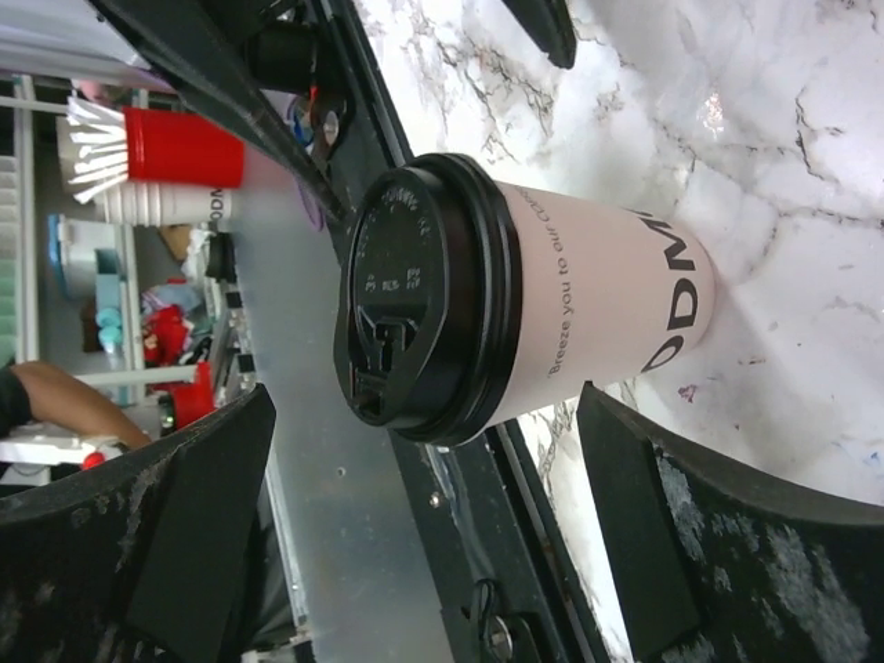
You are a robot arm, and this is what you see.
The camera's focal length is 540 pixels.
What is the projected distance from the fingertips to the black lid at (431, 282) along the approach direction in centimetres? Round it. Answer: around 2 centimeters
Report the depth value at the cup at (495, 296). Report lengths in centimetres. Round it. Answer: around 14 centimeters
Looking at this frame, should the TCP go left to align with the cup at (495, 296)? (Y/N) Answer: N
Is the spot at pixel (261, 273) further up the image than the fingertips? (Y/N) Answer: Y
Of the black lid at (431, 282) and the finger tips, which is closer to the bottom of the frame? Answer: the finger tips
